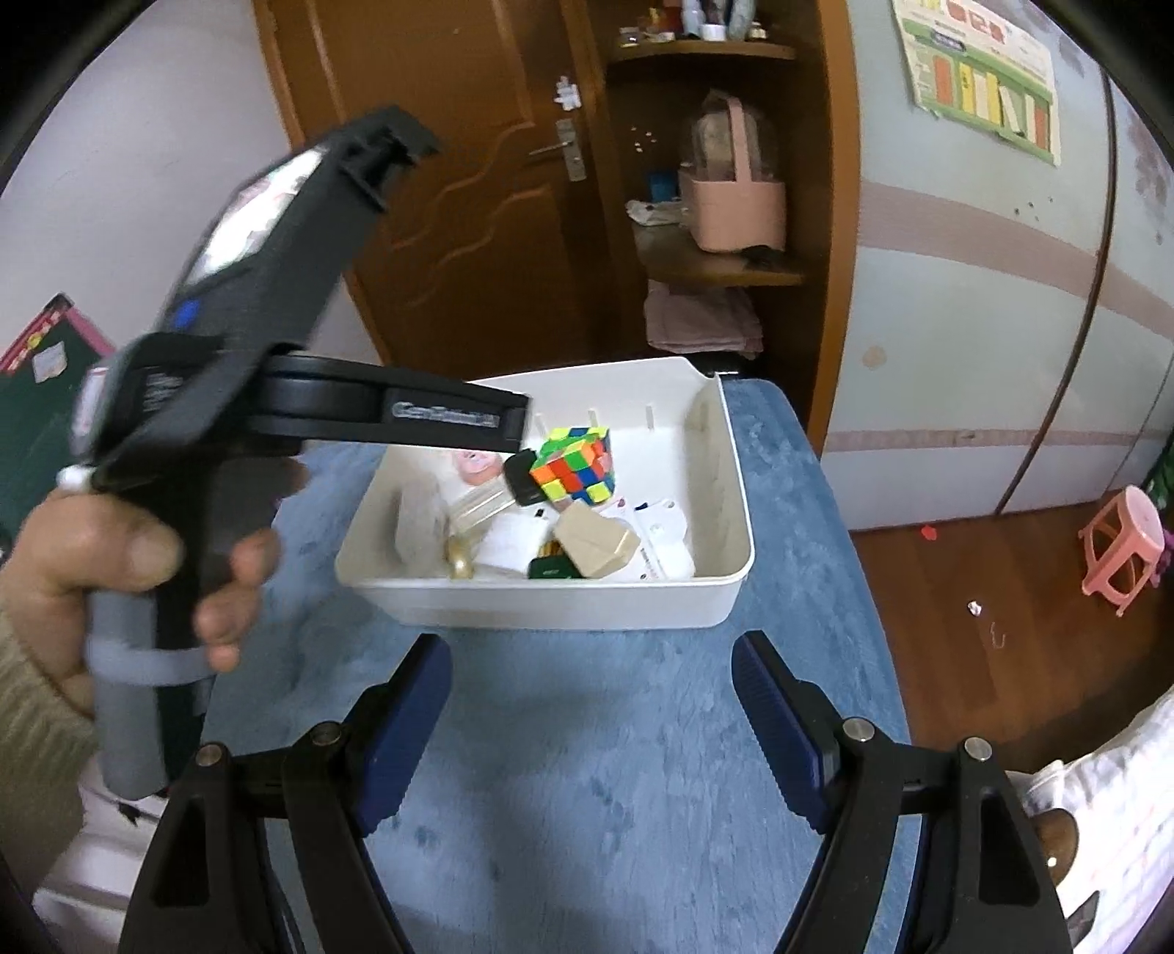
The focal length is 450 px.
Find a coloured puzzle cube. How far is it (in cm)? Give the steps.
Location: (572, 465)
Endpoints: (533, 466), (612, 466)
Size in the image = 612 - 533 = 79 px
Physical size ≈ 6.9 cm
Depth = focal length × physical size / size in the image = 450 × 6.9 / 79 = 39.3 cm
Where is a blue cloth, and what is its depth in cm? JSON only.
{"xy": [593, 800], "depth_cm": 25.7}
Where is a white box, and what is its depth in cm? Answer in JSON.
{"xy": [666, 415], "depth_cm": 45.2}
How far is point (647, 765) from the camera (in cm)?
26.7
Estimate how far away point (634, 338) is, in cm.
131.9
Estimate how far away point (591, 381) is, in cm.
42.8
